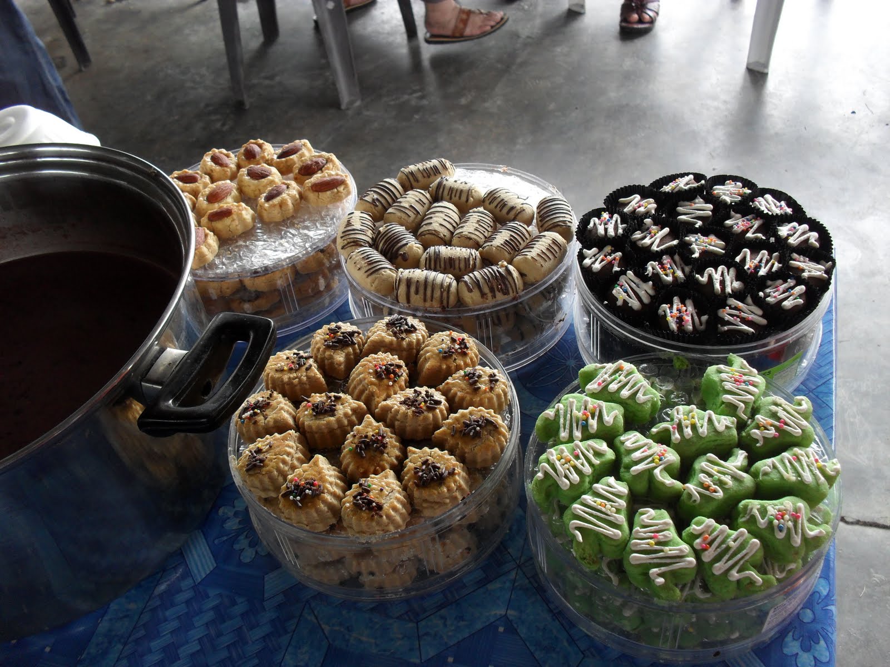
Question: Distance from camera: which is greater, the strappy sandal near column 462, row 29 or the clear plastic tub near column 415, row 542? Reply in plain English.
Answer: The strappy sandal, by depth.

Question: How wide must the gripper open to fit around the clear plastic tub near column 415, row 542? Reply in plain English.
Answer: About 18.5 centimetres.

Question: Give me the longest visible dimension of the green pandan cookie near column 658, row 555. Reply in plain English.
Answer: I'd guess 5.7 centimetres.

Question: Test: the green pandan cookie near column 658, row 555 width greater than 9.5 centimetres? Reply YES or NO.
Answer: NO.

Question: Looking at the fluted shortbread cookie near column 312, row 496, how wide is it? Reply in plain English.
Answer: Roughly 3.8 centimetres.

